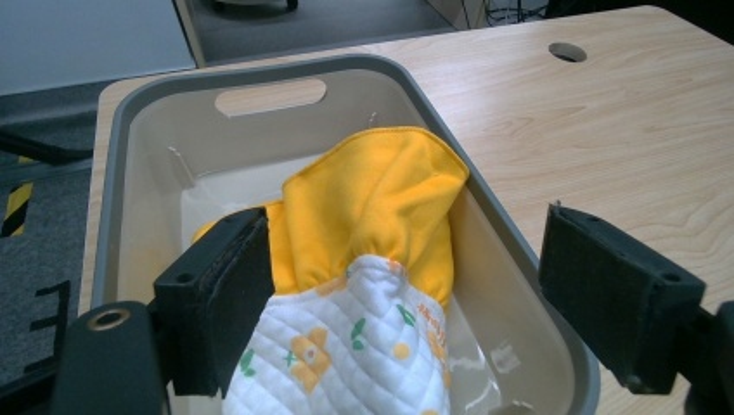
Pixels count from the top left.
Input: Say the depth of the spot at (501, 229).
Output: about 19.6 centimeters
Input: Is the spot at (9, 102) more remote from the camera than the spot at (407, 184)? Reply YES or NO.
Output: YES
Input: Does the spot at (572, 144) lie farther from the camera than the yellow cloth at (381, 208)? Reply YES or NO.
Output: YES
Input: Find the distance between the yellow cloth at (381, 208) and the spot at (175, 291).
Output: about 12.4 centimeters
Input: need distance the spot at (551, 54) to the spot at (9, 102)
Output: about 155.9 centimeters
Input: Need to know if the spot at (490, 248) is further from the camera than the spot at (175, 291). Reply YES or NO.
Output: YES
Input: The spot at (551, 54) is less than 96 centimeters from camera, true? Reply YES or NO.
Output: YES
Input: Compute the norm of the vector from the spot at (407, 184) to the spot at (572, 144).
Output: about 26.0 centimeters
